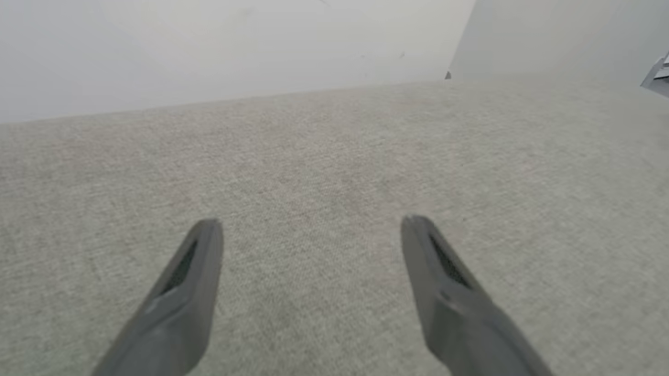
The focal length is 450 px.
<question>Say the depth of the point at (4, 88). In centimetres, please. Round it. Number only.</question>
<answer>31</answer>
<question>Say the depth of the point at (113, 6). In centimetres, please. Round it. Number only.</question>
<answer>32</answer>
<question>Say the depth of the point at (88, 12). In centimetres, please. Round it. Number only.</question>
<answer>31</answer>
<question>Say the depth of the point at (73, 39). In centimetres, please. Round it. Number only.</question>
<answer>32</answer>
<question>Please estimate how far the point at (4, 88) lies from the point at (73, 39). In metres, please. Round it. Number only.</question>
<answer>0.06</answer>
